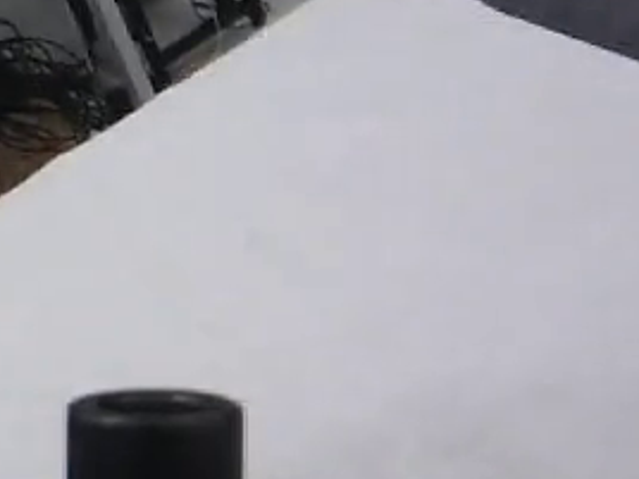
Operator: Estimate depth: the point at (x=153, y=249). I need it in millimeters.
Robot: 725 mm
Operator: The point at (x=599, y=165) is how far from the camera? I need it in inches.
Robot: 26.3 in
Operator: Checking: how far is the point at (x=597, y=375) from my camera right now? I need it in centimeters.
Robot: 56.0 cm
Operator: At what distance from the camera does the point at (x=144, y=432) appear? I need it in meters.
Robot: 0.105 m
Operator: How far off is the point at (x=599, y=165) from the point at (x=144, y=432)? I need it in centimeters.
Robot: 59.0 cm
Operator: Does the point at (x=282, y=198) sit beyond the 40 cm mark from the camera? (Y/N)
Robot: Y
